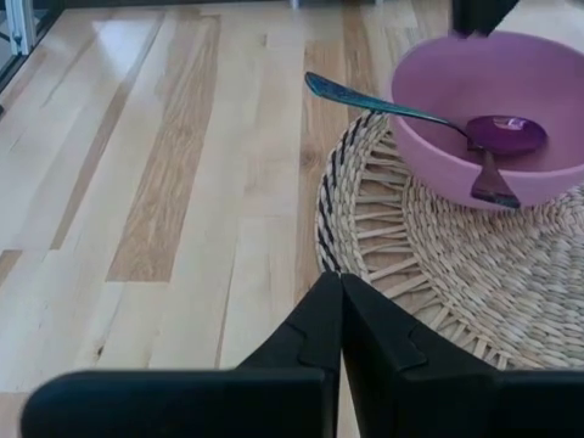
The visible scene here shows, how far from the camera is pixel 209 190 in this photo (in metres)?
0.33

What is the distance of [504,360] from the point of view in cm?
22.3

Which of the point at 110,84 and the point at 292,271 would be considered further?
the point at 110,84

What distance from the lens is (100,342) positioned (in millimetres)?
256

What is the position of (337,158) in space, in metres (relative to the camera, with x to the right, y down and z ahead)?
(0.038, -0.050, 0.328)

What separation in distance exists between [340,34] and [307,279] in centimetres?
31.8

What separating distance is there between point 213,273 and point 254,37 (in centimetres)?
31.2

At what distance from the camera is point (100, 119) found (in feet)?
1.29

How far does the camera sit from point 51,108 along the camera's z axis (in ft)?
1.34

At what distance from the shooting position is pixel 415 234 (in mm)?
280

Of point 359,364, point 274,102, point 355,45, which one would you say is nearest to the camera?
point 359,364

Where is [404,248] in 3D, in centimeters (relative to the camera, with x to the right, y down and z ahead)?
(7.9, 2.1, 27.4)

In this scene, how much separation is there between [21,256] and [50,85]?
0.739 feet

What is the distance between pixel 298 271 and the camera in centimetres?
27.4

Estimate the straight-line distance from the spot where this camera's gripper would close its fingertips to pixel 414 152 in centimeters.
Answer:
15.7

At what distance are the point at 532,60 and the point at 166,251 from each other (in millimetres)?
308

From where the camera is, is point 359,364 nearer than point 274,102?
Yes

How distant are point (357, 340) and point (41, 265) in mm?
290

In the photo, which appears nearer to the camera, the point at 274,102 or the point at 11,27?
the point at 274,102

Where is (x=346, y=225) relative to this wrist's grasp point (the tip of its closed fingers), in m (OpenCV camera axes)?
(0.026, -0.014, 0.180)

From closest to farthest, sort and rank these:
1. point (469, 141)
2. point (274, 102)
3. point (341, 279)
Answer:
1. point (341, 279)
2. point (469, 141)
3. point (274, 102)

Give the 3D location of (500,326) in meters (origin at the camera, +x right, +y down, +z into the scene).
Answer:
(0.128, 0.066, 0.235)

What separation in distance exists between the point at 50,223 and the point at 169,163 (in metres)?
0.10

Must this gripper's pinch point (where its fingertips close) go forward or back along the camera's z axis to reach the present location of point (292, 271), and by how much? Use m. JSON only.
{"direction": "forward", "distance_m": 0.166}

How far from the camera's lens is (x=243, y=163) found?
0.34m

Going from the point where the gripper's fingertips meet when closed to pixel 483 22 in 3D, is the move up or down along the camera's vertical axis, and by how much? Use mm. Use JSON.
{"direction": "up", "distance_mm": 120}

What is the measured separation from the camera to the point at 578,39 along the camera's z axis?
0.42 meters
